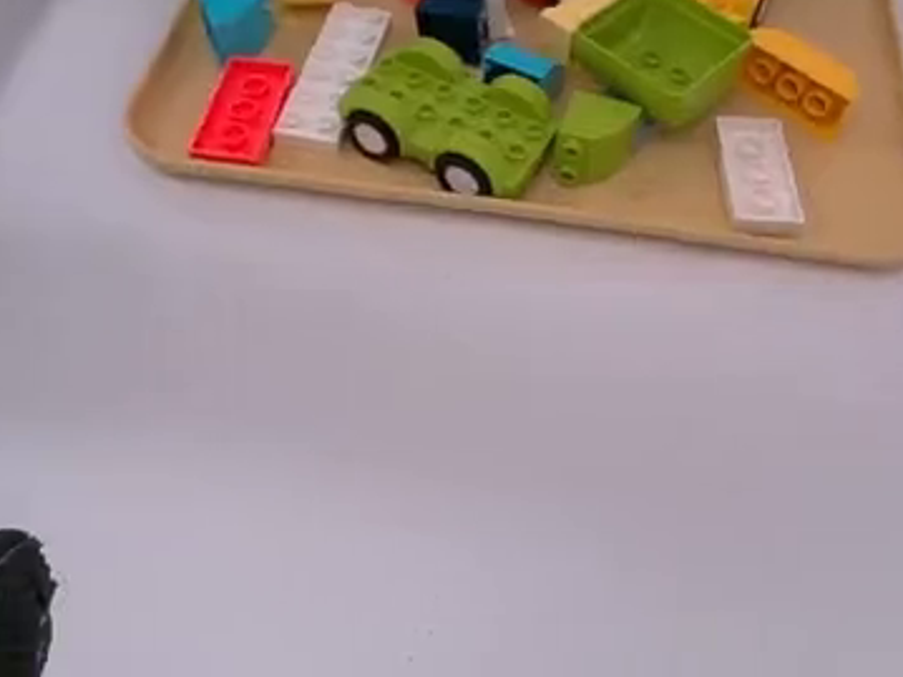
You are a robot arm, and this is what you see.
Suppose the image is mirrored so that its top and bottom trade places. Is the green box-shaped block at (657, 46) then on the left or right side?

Right.

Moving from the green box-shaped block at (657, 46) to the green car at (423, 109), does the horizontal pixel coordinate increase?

No.

